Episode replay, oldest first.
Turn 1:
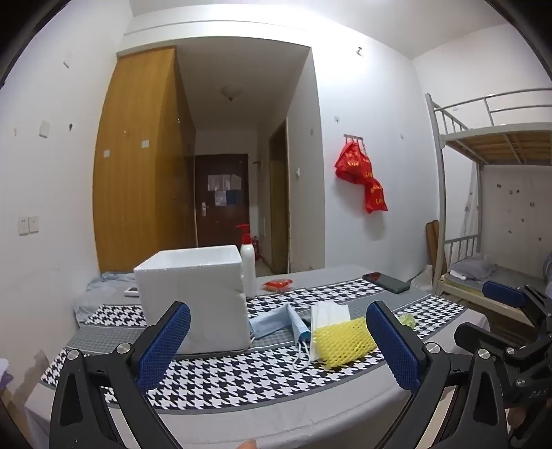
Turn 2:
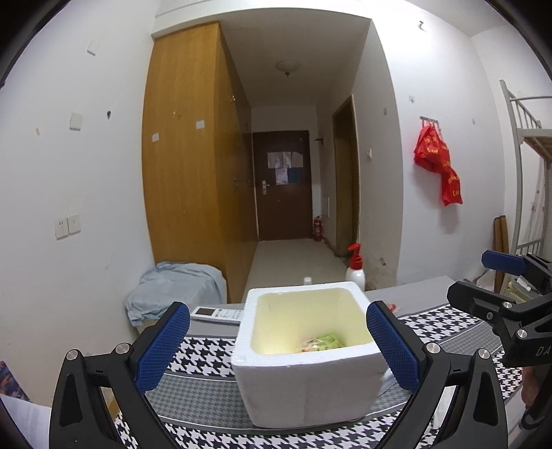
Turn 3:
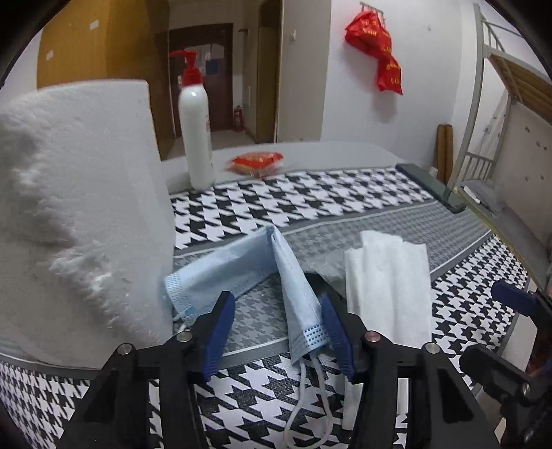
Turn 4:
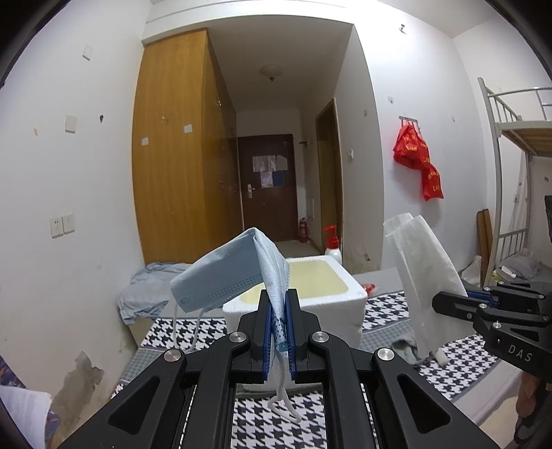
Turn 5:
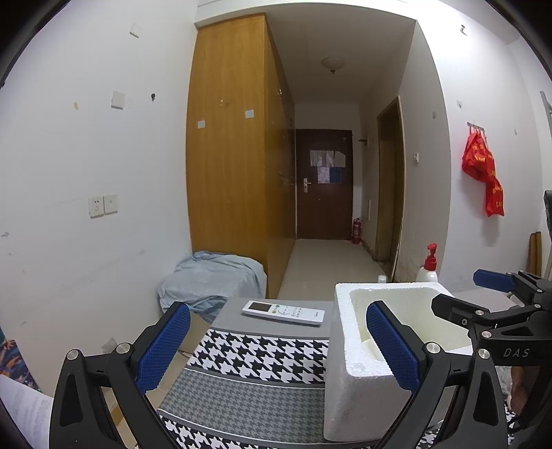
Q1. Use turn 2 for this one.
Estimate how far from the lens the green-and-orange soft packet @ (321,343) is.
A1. About 331 mm

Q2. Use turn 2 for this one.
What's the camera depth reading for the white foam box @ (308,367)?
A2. About 179 mm

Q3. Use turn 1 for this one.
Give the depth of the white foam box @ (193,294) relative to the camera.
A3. About 300 mm

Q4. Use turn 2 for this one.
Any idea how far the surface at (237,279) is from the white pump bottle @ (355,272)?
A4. About 1574 mm

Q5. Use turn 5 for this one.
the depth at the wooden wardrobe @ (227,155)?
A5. About 1316 mm

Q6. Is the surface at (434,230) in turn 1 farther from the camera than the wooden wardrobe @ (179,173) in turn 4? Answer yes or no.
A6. Yes

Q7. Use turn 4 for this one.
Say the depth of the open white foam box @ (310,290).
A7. About 396 mm

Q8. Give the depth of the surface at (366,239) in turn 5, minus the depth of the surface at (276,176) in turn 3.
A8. 2961 mm

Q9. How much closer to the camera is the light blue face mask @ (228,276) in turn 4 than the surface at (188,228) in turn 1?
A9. 2809 mm

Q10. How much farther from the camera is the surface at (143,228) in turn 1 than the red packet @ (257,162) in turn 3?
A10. 1034 mm

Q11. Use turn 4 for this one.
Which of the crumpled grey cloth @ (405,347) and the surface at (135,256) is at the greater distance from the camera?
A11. The surface at (135,256)

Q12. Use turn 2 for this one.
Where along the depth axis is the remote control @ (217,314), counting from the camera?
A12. About 511 mm

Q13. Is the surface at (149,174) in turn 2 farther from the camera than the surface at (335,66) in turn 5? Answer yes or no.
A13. No

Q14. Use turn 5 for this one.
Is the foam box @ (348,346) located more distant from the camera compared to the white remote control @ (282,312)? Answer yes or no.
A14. No

